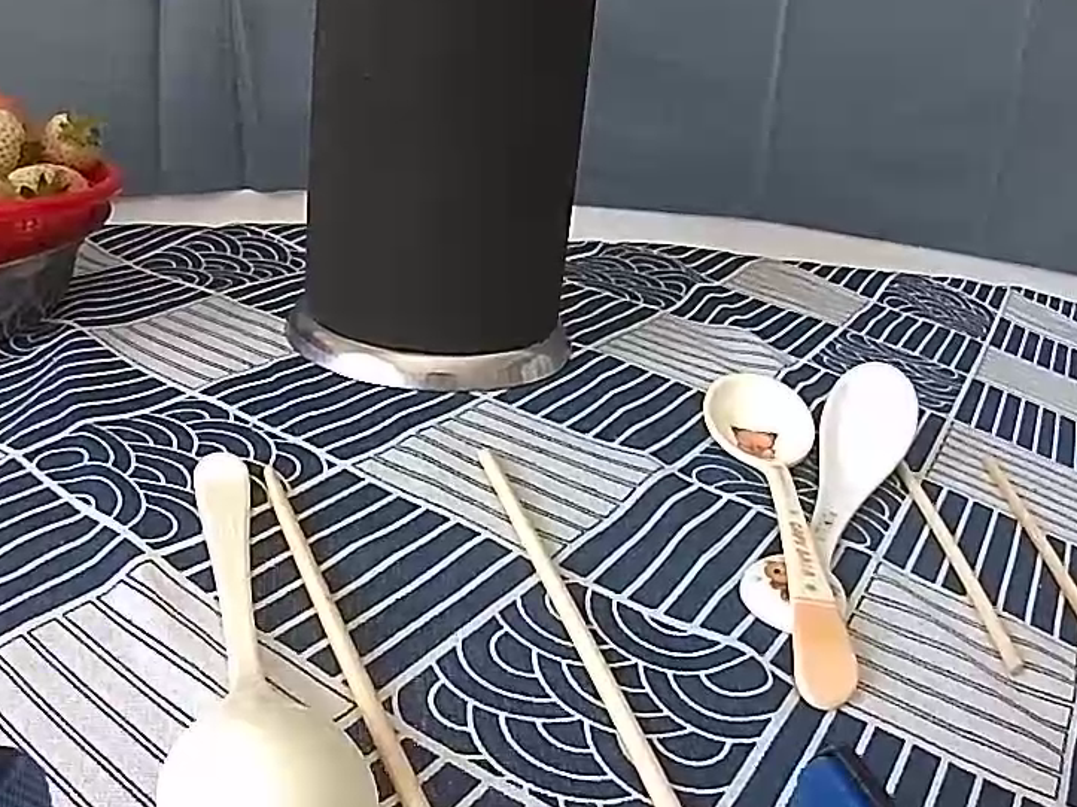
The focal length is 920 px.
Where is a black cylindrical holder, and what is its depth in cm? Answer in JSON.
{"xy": [447, 57], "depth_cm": 28.2}
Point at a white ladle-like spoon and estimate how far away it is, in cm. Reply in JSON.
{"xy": [265, 803], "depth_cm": 15.3}
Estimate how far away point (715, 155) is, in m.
0.56
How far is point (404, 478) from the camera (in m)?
0.28
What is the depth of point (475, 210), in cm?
31.2
